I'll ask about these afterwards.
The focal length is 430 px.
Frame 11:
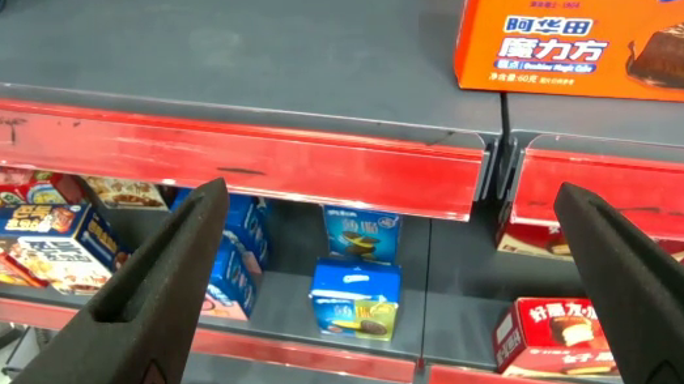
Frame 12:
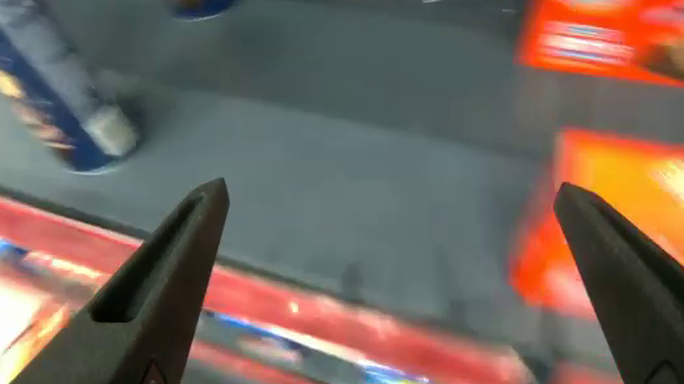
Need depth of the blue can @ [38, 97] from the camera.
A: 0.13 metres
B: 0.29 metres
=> B
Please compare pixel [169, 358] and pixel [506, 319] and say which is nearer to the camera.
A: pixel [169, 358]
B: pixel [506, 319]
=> A
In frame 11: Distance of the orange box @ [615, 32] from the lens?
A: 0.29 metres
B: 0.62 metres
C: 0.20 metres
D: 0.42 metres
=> C
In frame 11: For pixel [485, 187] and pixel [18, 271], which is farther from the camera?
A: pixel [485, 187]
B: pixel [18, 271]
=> B
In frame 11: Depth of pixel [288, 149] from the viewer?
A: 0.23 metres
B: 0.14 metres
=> A
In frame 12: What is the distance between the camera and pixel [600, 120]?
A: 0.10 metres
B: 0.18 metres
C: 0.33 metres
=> C
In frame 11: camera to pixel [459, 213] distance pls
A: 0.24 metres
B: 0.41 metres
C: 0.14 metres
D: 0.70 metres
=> A
